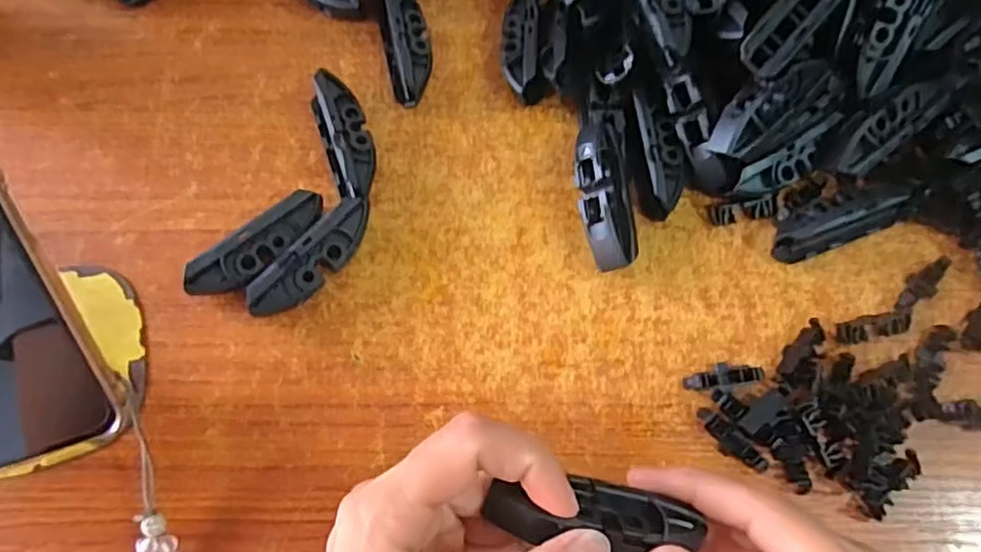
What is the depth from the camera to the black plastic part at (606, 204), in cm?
32.2
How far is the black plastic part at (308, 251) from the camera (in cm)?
31.0
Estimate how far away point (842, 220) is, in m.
0.313
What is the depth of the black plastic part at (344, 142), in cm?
33.3
